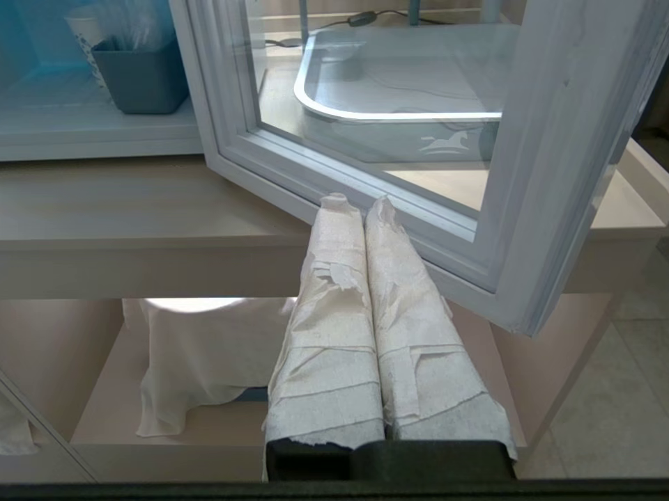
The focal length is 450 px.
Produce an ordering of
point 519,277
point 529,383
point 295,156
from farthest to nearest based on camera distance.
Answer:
point 529,383
point 295,156
point 519,277

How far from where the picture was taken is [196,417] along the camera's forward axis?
0.834m

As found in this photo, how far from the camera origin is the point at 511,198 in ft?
0.918

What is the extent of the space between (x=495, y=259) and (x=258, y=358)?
0.555m

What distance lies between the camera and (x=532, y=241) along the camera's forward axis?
279 millimetres

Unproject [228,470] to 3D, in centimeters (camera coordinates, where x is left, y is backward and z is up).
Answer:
(20.3, -85.1, -42.0)

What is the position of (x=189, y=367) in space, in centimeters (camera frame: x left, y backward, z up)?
(25.4, -78.0, -20.6)

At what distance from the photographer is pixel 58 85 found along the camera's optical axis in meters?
0.615

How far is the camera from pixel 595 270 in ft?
1.625

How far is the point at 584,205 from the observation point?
0.832 ft

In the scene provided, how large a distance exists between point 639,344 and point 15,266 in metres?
1.678

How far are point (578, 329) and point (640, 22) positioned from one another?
51.2 cm

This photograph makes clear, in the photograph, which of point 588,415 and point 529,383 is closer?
point 529,383

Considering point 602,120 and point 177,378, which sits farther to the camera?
point 177,378

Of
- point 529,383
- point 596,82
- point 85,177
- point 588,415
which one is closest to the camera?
point 596,82

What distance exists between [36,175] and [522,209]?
1.814 ft

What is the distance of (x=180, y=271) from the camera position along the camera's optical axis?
1.585 ft

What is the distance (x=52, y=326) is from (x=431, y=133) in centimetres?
70.3

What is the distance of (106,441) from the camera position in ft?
2.668

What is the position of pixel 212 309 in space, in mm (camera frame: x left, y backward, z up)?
(195, -717, -96)

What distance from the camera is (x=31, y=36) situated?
0.643m

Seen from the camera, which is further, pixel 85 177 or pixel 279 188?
pixel 85 177

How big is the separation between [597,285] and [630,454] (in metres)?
1.028
